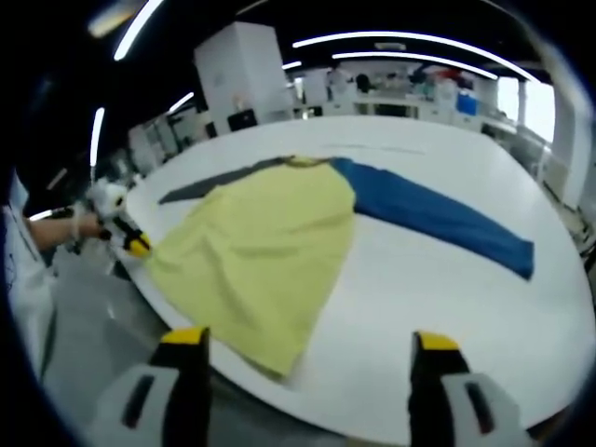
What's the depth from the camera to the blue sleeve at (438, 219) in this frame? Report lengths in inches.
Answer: 9.2in
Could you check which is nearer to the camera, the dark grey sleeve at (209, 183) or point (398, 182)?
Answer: point (398, 182)
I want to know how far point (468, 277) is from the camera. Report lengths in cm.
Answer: 16.0cm
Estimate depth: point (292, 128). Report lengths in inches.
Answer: 33.4in
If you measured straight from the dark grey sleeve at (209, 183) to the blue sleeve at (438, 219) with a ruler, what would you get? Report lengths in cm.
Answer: 54.9cm
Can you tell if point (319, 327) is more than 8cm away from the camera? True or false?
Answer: true
